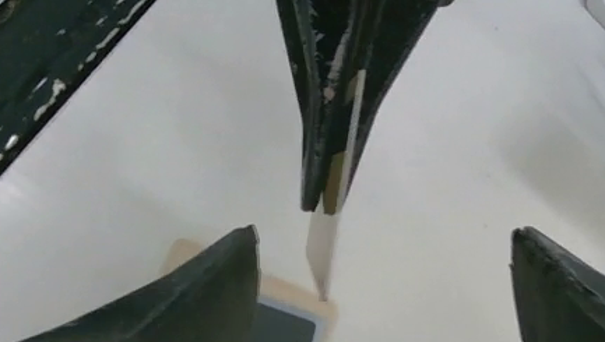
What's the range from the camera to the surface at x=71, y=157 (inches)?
12.7 in
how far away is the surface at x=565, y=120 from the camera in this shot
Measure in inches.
21.4 in
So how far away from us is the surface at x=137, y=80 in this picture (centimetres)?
34.9 cm
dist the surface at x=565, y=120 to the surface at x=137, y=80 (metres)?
0.390 m
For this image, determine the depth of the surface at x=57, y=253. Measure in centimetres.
30.7 cm
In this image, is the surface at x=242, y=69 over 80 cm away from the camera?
No
